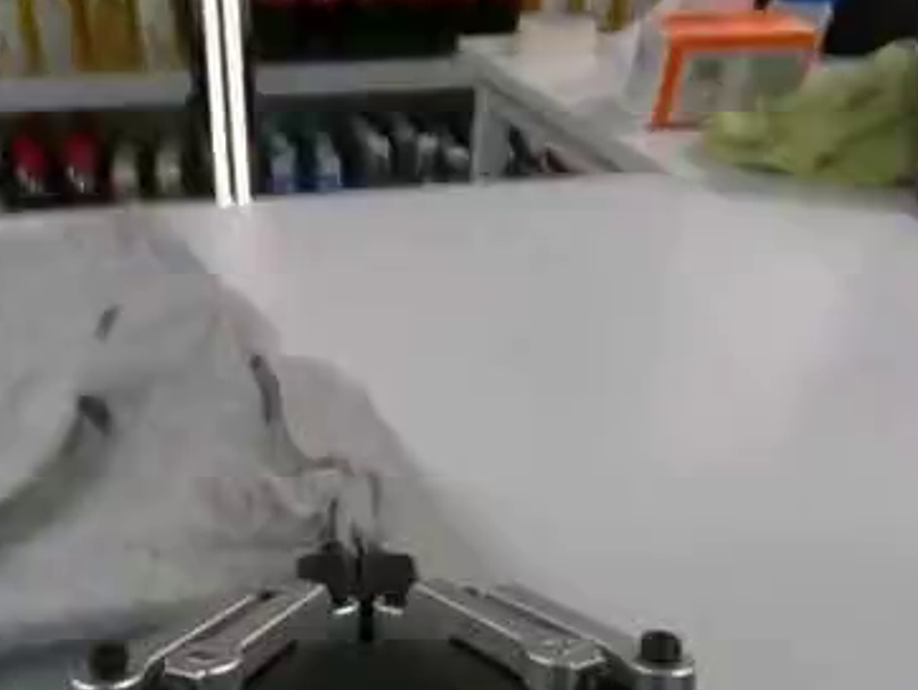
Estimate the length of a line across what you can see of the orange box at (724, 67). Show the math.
True span ≈ 16.0 cm
Endpoints: (631, 71), (809, 65)
Apparent span = √((809 - 631)² + (71 - 65)²) = 178 px
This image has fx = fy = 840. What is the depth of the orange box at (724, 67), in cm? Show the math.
Distance = focal length · true span / apparent span = 840 · 16.0 / 178 = 75.5 cm
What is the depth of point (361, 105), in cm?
153.7
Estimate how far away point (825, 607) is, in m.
0.29
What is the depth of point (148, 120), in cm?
148.6
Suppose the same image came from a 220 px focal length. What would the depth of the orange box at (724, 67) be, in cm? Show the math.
Distance = focal length · true span / apparent span = 220 · 16.0 / 178 = 19.8 cm
